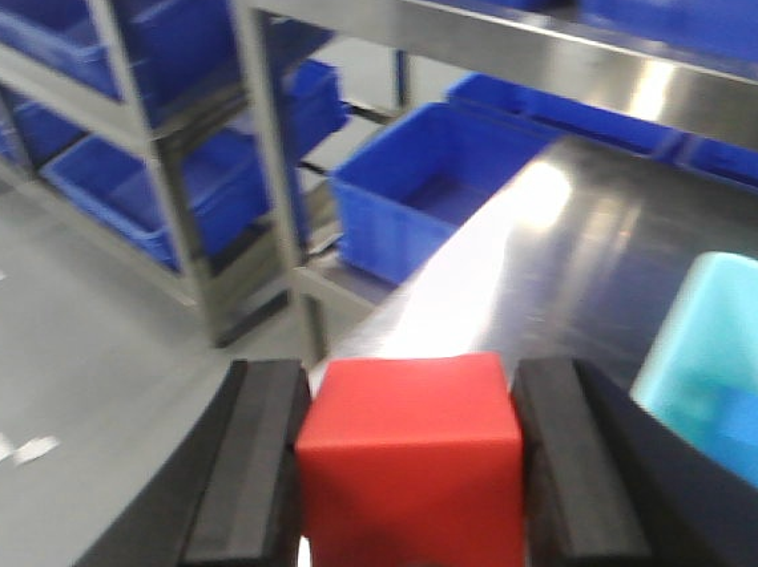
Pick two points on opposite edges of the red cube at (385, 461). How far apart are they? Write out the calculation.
Physical size ~ 3.2 cm
Edge pixels: (300, 463), (522, 459)
Apparent size = sqrt((522 - 300)**2 + (463 - 459)**2) = 222 px
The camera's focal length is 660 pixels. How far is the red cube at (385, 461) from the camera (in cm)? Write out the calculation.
Distance = focal length * physical size / apparent size = 660 * 3.2 / 222 = 9.5 cm
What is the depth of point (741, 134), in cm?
55.8
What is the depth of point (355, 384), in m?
0.110
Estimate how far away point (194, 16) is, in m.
1.185
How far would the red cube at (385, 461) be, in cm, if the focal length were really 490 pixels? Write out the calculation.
Distance = focal length * physical size / apparent size = 490 * 3.2 / 222 = 7.1 cm
